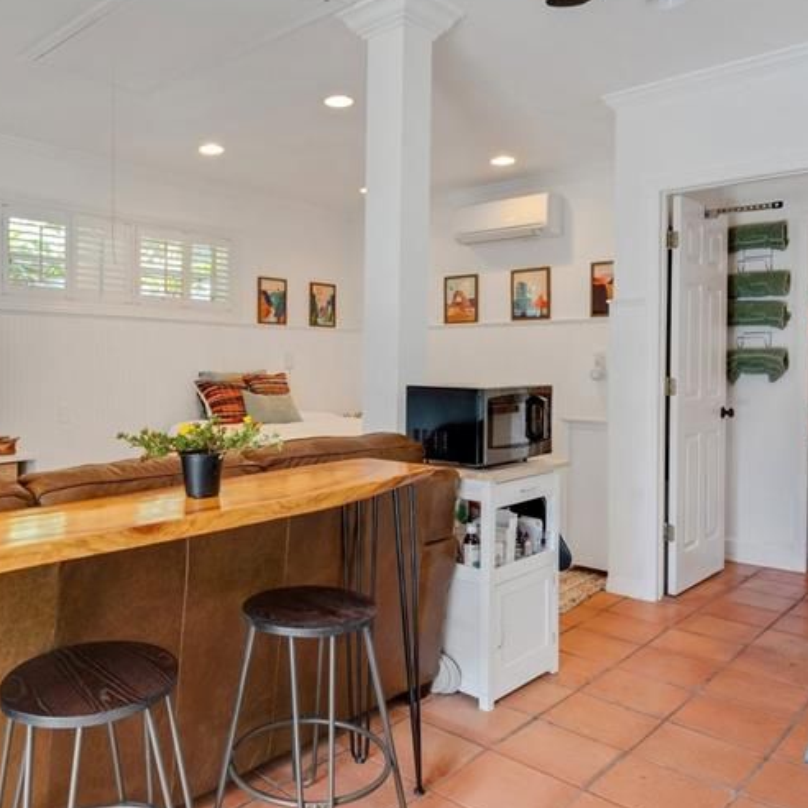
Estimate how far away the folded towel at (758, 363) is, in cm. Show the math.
Endpoints: (726, 365), (789, 363)
Real size ≈ 35.9 cm
Size in pixels = √((789 − 726)² + (365 − 363)²) = 63 px
Focal length ≈ 740 px
Depth = focal length × real size ÷ size in pixels = 740 × 35.9 ÷ 63 = 421.7 cm
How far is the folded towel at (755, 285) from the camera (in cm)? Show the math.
Endpoints: (728, 284), (790, 283)
Real size ≈ 35.7 cm
Size in pixels = √((790 − 728)² + (284 − 283)²) = 62 px
Depth = focal length × real size ÷ size in pixels = 740 × 35.7 ÷ 62 = 426.1 cm
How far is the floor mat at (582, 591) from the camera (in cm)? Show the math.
Endpoints: (558, 586), (605, 586)
Real size ≈ 25.3 cm
Size in pixels = 605 − 558 = 47 px
Depth = focal length × real size ÷ size in pixels = 740 × 25.3 ÷ 47 = 398.3 cm
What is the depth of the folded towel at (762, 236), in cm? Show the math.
Endpoints: (728, 238), (788, 235)
Real size ≈ 34.8 cm
Size in pixels = √((788 − 728)² + (238 − 235)²) = 60 px
Depth = focal length × real size ÷ size in pixels = 740 × 34.8 ÷ 60 = 429.2 cm
